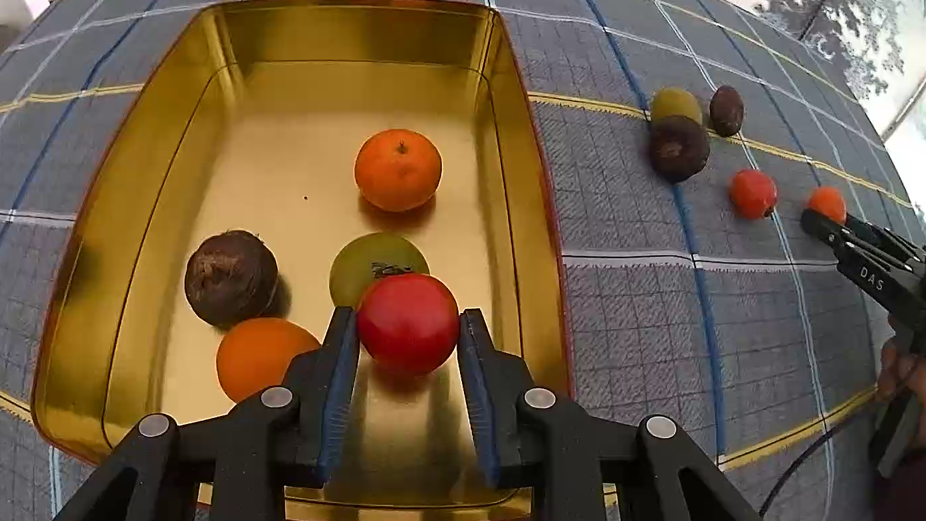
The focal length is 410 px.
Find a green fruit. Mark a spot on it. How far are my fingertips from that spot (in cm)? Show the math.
Where the fingertips would meet: pixel (403, 318), depth ≈ 13.1 cm
Green fruit: pixel (368, 263), depth ≈ 14.0 cm
Forward = object depth − fingertip depth = 14.0 − 13.1 = 0.9 cm
Right of the fingertips ≈ -1.2 cm
Down from the fingertips ≈ -1.7 cm
Straight-line distance = √(forward² + right² + down²) = √(0.9² + (-1.2)² + (-1.7)²) = 2.3 cm
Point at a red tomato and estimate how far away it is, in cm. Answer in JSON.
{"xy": [408, 324], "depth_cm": 10.7}
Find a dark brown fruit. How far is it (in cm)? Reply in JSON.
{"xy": [230, 277], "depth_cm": 13.9}
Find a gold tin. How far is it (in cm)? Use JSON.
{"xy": [491, 135], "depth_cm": 21.7}
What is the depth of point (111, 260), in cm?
14.2
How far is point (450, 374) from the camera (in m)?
0.15
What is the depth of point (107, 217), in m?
0.14
